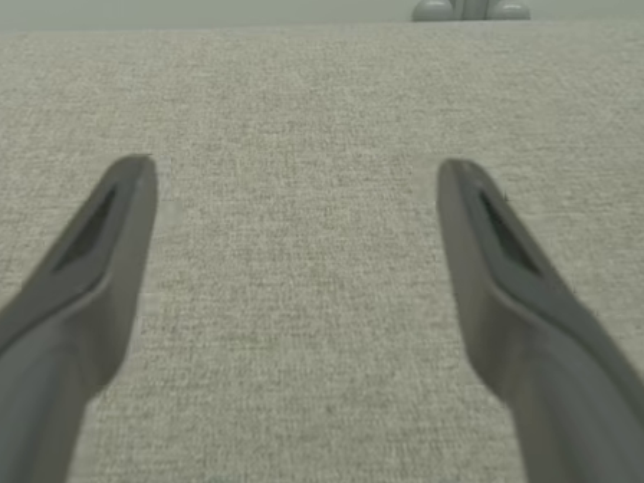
Input: what's the real distance the spot at pixel (x=237, y=245) to the spot at pixel (x=147, y=3)
Output: 49.3 cm
Input: Checking: how far is the spot at pixel (x=151, y=45) from the spot at pixel (x=293, y=272)?
Output: 16.4 cm
Input: If you measured from the camera, would the spot at pixel (x=147, y=3) or the spot at pixel (x=151, y=45) be closer?
Output: the spot at pixel (x=151, y=45)
Input: How far is the spot at pixel (x=35, y=7) from me, looking through this camera?
Output: 61.8 cm
